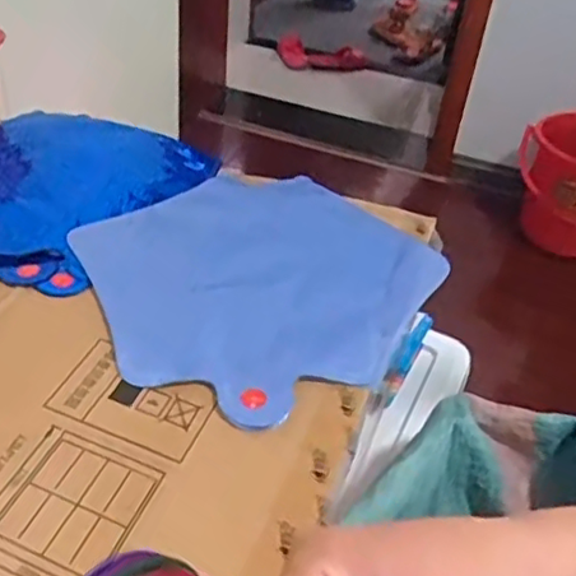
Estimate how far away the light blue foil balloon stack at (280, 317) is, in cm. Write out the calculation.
Opposite edges: (80, 261), (449, 261)
Physical size ≈ 26.3 cm
Size in the image = 449 − 80 = 369 px
Focal length ≈ 730 px
Distance = focal length × physical size / size in the image = 730 × 26.3 / 369 = 52.0 cm
